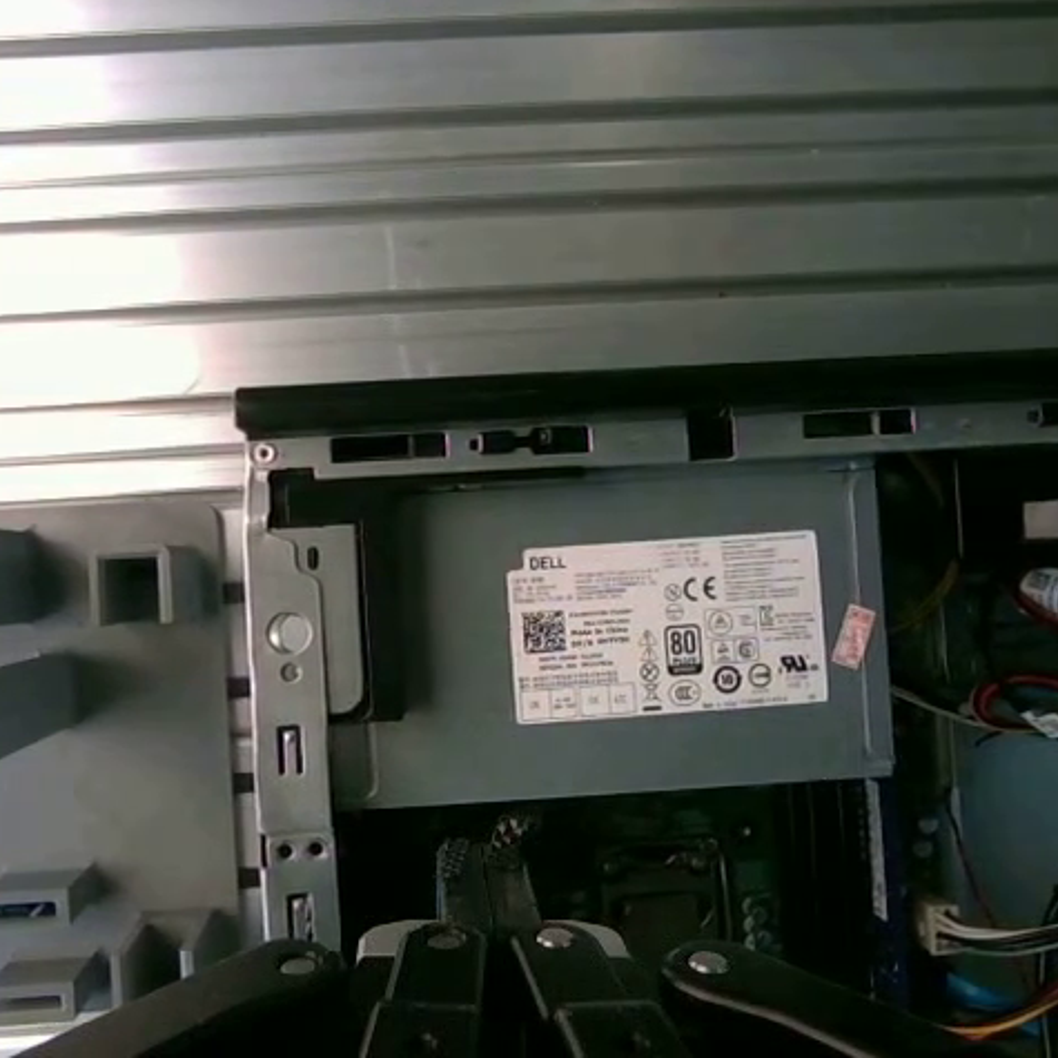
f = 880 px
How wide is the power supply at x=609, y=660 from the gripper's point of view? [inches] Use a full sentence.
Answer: To fit around the power supply at x=609, y=660, the fingers should spread 3.0 in.
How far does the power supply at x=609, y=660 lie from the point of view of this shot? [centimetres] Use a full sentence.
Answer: The power supply at x=609, y=660 lies at roughly 21.4 cm from the camera.
